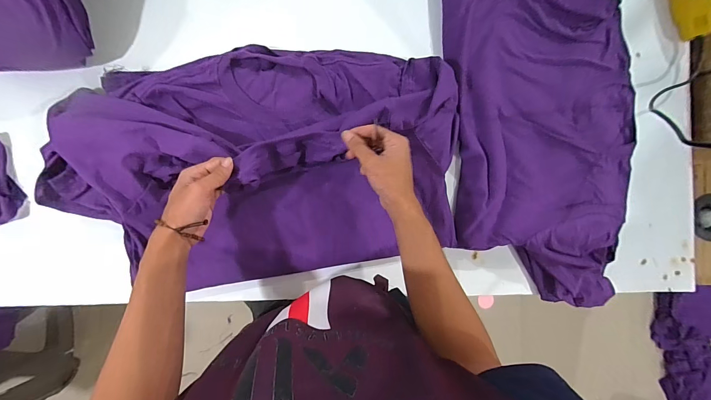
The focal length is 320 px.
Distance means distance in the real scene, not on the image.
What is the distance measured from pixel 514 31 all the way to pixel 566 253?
0.426 meters

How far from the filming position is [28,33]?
0.439m

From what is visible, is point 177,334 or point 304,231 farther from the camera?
point 304,231

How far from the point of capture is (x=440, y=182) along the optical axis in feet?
1.833

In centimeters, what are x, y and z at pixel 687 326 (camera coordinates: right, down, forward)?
(144.7, 55.0, 139.3)

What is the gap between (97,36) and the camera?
497 millimetres

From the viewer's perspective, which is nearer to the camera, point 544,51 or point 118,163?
point 118,163

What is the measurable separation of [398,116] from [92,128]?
451mm

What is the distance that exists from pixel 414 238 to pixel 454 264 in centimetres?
20.8

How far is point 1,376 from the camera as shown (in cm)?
109.5

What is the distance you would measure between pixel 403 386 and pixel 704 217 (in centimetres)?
93.0

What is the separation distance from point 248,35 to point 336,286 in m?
0.459

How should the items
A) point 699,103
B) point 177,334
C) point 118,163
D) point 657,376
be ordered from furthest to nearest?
point 657,376 → point 699,103 → point 118,163 → point 177,334

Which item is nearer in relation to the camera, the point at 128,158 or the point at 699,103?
the point at 128,158

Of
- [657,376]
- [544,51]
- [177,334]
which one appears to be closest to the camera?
[177,334]

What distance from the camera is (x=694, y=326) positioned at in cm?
139.1

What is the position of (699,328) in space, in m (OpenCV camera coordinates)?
(1.460, 0.547, 1.357)

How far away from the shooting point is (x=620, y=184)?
0.614m

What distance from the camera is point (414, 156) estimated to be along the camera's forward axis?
548 mm

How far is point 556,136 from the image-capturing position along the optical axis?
0.592 metres

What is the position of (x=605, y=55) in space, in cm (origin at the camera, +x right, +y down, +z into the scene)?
(48.4, -27.9, 61.8)

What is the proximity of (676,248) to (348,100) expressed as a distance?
71.4cm

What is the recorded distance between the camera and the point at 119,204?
0.468 meters
